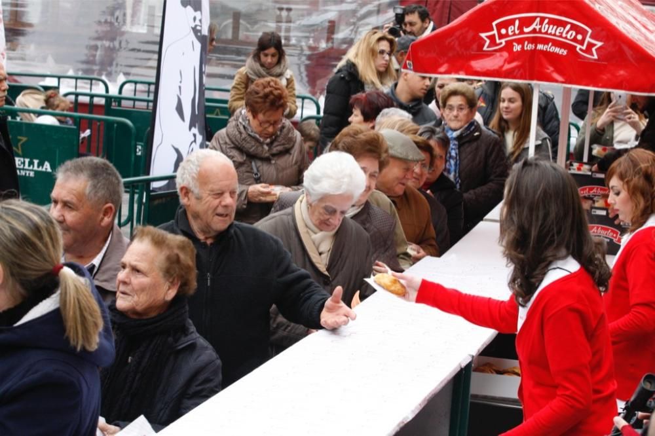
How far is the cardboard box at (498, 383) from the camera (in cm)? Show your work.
Endpoints: (495, 357), (495, 404)
Real size ≈ 25.3 cm
Size in the image = 404 - 357 = 47 px
Focal length ≈ 980 px
Depth = focal length · real size / size in the image = 980 · 25.3 / 47 = 527.5 cm
